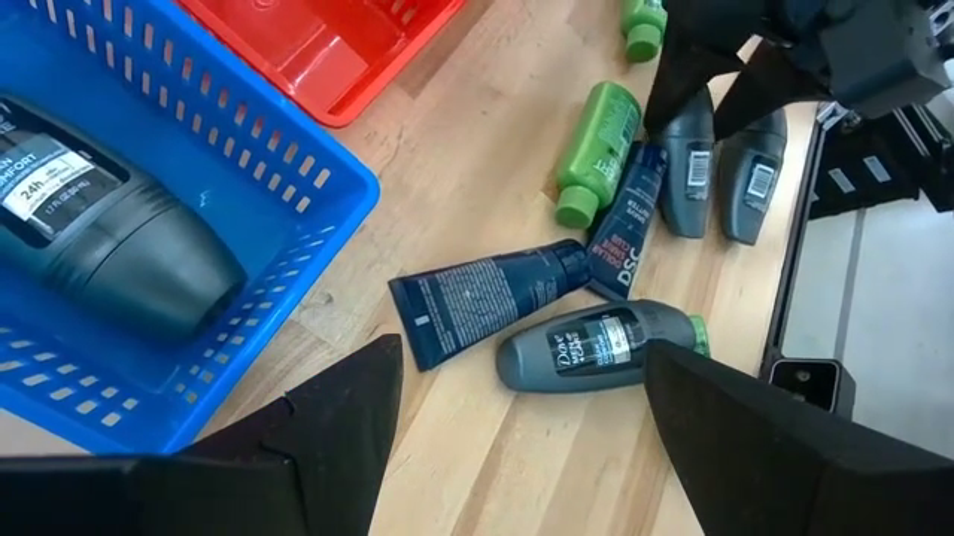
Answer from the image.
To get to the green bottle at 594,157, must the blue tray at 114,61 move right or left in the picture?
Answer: right
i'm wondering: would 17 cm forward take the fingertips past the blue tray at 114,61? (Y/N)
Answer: Y
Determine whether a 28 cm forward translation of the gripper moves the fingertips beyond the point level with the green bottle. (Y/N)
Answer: Y
